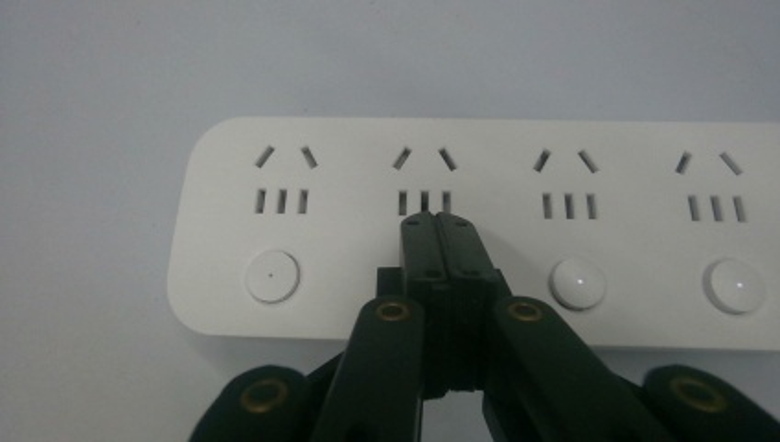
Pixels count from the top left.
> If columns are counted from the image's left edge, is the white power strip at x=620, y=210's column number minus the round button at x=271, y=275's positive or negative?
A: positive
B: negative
A
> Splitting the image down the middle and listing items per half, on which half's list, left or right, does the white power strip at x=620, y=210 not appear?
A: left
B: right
A
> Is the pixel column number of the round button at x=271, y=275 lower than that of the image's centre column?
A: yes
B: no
A
